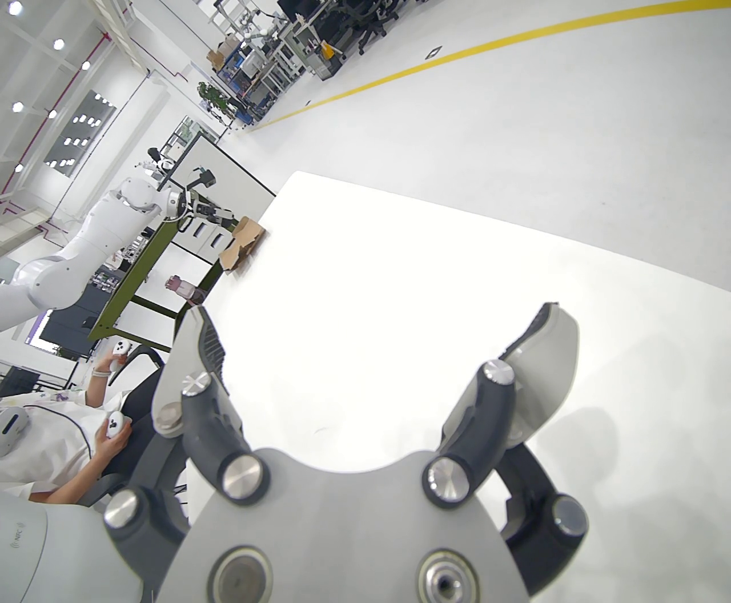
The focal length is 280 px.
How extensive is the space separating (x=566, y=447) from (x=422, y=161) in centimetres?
156.2

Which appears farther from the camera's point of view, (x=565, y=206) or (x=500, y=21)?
(x=500, y=21)

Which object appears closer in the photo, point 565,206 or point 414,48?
point 565,206

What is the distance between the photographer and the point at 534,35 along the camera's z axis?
4.542 feet

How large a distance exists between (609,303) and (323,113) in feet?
11.075

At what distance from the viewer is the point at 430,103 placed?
173.2 cm

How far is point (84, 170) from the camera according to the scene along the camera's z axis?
14.872 ft

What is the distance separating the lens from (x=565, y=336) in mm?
78

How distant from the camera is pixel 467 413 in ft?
0.228

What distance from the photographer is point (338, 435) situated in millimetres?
284

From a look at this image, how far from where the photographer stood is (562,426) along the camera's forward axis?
0.552ft

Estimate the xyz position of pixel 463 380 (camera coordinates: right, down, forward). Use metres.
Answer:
(0.088, 0.080, 0.227)

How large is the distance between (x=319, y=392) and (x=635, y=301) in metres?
0.313

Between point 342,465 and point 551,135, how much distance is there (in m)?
1.349

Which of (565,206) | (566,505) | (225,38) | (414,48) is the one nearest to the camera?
(566,505)

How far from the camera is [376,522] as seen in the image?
2.03 inches

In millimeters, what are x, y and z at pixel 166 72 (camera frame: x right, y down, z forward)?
(-3606, -3967, 4663)

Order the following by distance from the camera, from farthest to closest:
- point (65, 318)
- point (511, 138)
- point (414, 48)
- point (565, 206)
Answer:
point (65, 318) > point (414, 48) > point (511, 138) > point (565, 206)

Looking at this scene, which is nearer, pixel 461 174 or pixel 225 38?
pixel 461 174

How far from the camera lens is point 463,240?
293 millimetres

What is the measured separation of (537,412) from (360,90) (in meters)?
3.156

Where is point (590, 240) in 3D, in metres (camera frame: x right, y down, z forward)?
(0.685, -0.136, 0.767)

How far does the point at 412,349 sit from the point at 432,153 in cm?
148.2
